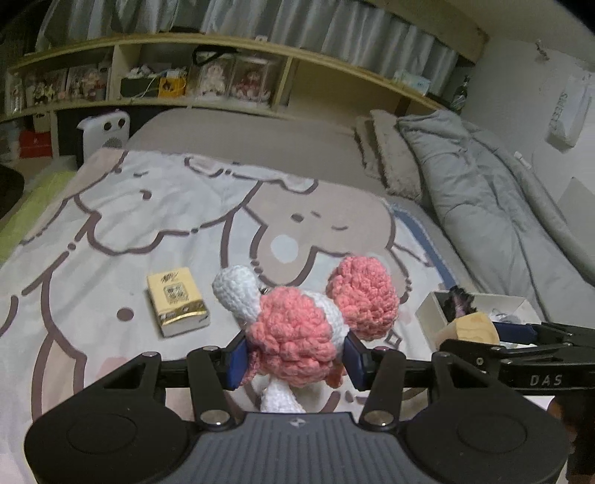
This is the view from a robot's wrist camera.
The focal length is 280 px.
**How far is pixel column 268, row 310 from me, looking through this camera? Answer in a sentence.**
The depth of pixel column 268, row 310 is 134 mm.

**Now find how far pixel column 312, row 422 is from pixel column 506, row 285. Answer in a sentence.**
Pixel column 312, row 422 lies at a distance from pixel column 506, row 285 of about 651 mm.

**Hey, which is nearer the camera, pixel column 432, row 56 or pixel column 506, row 285? Answer in a sentence.**
Of pixel column 432, row 56 and pixel column 506, row 285, the shallower in depth is pixel column 506, row 285.

